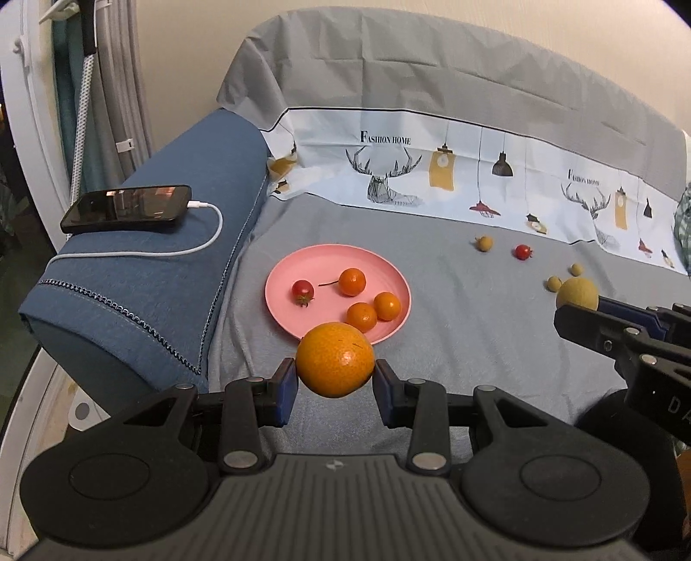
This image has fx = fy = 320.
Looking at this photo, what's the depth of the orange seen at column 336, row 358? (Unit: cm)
Depth: 13.7 cm.

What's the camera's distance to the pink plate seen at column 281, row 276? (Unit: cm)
46.0 cm from the camera.

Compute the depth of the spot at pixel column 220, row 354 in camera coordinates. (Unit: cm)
Roughly 35.3 cm from the viewpoint.

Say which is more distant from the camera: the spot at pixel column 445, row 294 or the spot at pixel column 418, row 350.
The spot at pixel column 445, row 294 is more distant.

